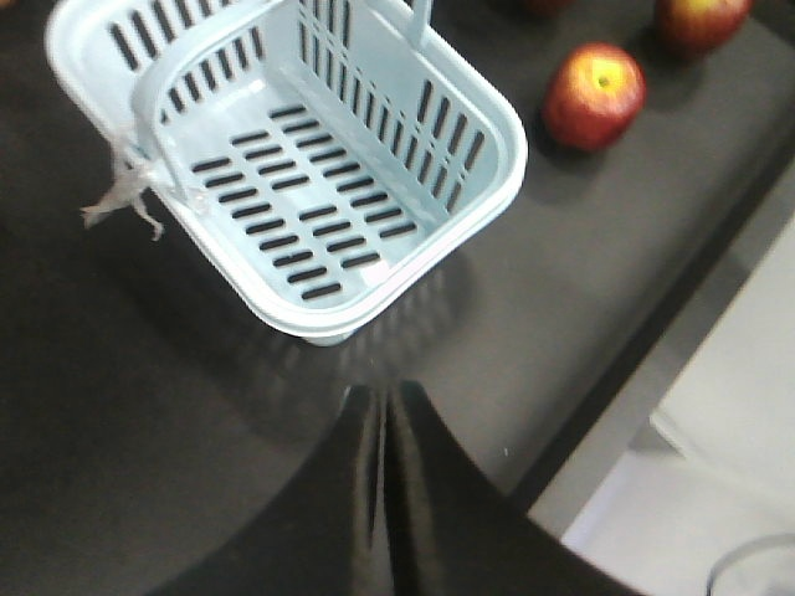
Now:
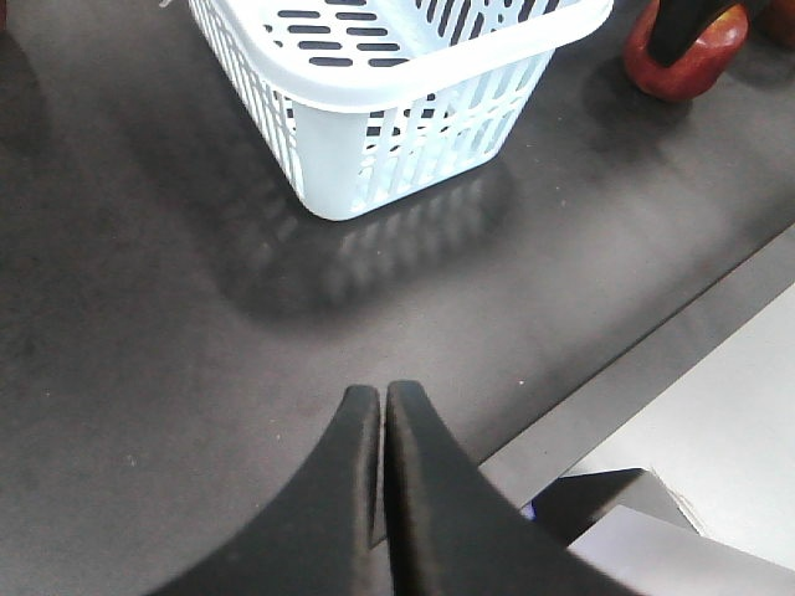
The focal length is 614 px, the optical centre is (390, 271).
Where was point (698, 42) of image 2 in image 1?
[603, 119]
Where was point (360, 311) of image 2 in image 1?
hidden
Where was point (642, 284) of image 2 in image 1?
[588, 339]
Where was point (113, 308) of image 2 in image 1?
[172, 466]
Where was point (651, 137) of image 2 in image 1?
[578, 192]
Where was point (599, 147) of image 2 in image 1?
[535, 213]
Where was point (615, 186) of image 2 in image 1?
[554, 250]
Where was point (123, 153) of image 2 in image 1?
[138, 321]
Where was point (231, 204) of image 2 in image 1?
[241, 346]
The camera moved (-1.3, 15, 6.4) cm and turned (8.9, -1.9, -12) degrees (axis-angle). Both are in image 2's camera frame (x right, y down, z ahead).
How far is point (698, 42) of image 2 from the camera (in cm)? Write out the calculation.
Same point in image 1: (603, 119)
Lens distortion: small
With the camera's turn undone = (603, 119) rotated by (-8.9, 1.9, 12) degrees = (638, 264)
Parallax in y = 264 − 42 = 222 px
Pixels from centre = 264 − 271 = -7 px
Depth = (focal length × move down − pixels from centre × move ahead) / parallax = (614 × 15 − (-7) × 6.4) / 222 = (9210 − (-44.8)) / 222 = 9254.8 / 222 = 41.7 cm
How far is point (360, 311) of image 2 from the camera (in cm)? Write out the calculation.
Same point in image 1: hidden, so can't triangulate
Estimated depth ≈ 37.1 cm
